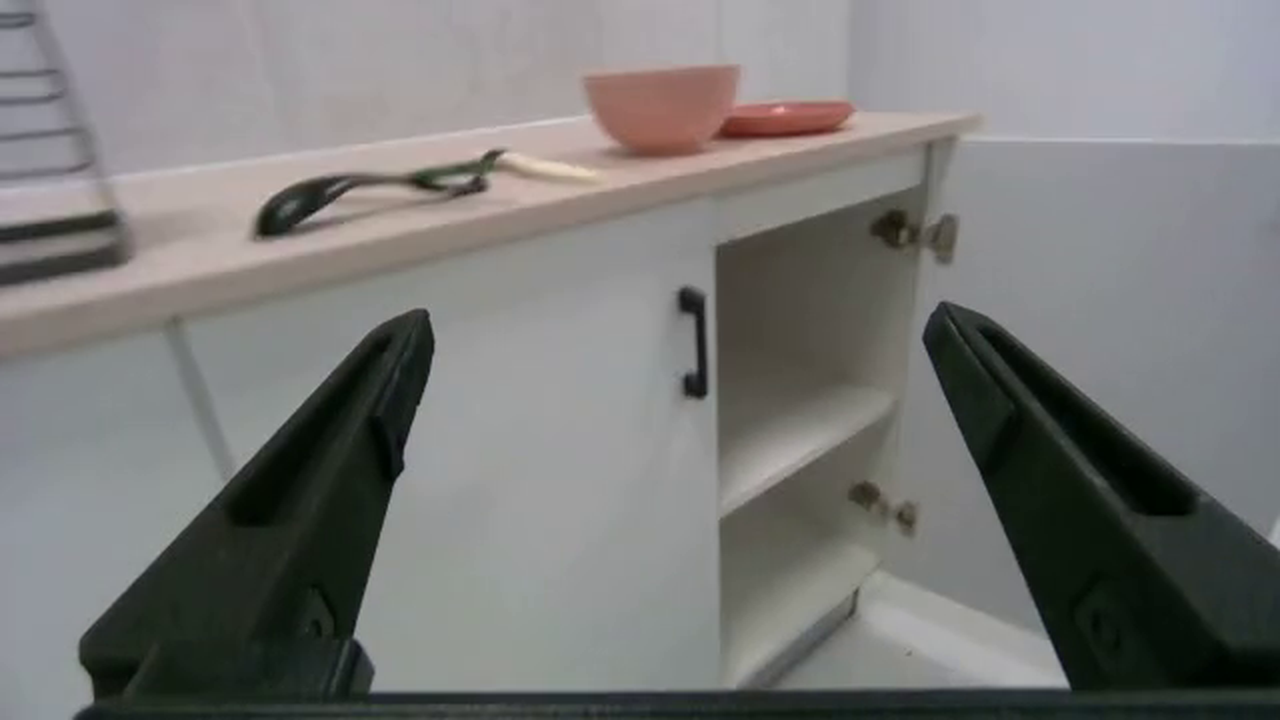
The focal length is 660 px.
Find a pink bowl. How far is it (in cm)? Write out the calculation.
Pixel: (661, 109)
Edge pixels: (593, 110), (731, 110)
Size in pixels = 731 - 593 = 138 px
Physical size ≈ 12.9 cm
Depth = focal length * physical size / size in pixels = 660 * 12.9 / 138 = 61.7 cm
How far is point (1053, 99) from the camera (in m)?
0.985
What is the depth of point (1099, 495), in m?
0.081
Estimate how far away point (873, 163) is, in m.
0.689
